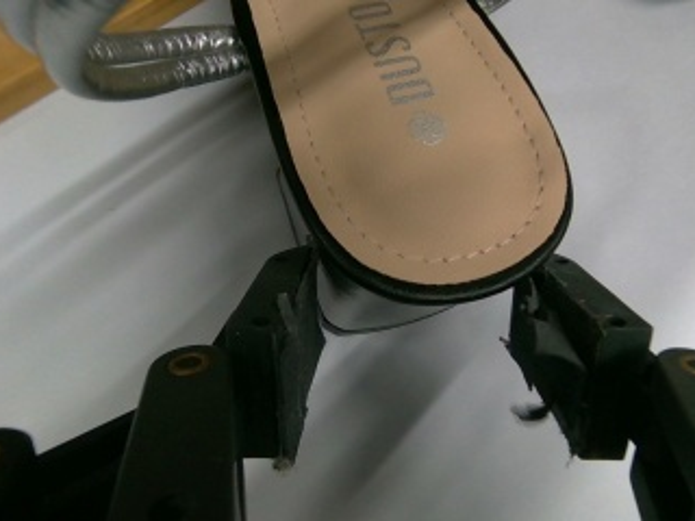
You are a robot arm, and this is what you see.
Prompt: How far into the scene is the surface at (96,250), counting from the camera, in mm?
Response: 133 millimetres or so.

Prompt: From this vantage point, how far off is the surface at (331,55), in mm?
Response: It's roughly 94 millimetres from the lens.

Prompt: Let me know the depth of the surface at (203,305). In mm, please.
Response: I'd say 130 millimetres.

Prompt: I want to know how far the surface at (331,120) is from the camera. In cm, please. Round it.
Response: 9 centimetres, roughly.

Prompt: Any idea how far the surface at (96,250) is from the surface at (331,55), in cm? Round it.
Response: That's roughly 9 centimetres.

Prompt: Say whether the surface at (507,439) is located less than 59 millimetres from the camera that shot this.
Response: No.

